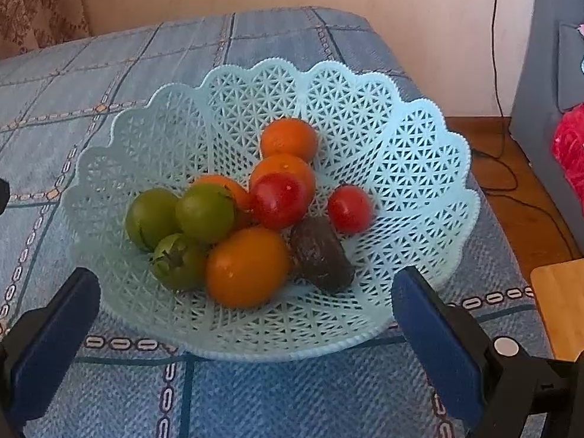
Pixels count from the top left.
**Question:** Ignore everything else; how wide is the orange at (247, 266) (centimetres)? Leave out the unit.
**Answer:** 4.3

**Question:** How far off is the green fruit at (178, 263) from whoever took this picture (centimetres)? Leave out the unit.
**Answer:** 16.2

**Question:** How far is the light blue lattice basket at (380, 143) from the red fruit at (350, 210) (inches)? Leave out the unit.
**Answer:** 2.4

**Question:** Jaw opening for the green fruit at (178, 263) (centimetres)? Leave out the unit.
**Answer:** 2.5

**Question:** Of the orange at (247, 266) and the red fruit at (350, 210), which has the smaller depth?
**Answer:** orange

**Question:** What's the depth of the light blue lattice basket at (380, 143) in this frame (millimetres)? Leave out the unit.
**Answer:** 227

